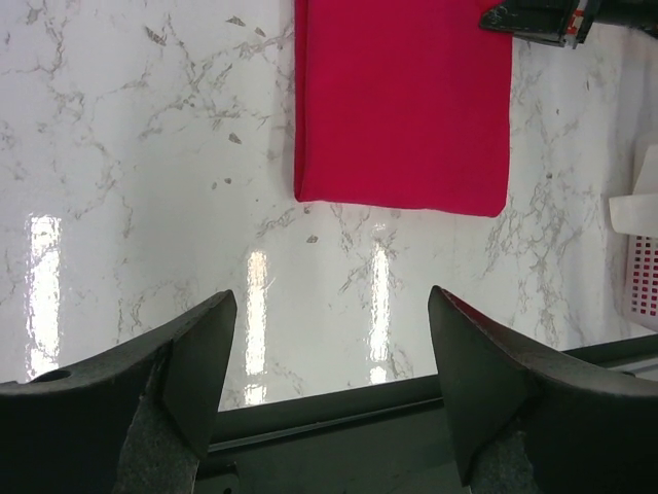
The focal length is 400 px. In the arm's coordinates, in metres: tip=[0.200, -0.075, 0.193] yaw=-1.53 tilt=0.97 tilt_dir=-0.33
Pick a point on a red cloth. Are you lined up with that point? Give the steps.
Red cloth: at (403, 82)
Spot straight below the gripper: (221, 273)
Gap right in the image: about 0.162 m
Gap up in the image: about 0.170 m
Image right, in the arm's axes = (cos(yaw), sin(yaw)) = (cos(-1.53), sin(-1.53)) = (0.041, -0.999)
Image up, in the arm's axes = (-sin(yaw), cos(yaw)) = (0.999, 0.041)
Move = gap right * image right + gap up * image up = 0.162 * (0.041, -0.999) + 0.170 * (0.999, 0.041) = (0.176, -0.155) m
New position = tip + move = (0.200, -0.075) + (0.176, -0.155) = (0.376, -0.230) m
Distance to move = sqrt(0.176^2 + (-0.155)^2) = 0.235 m
Lined up (within 0.02 m)? 0.235 >= 0.02, so no
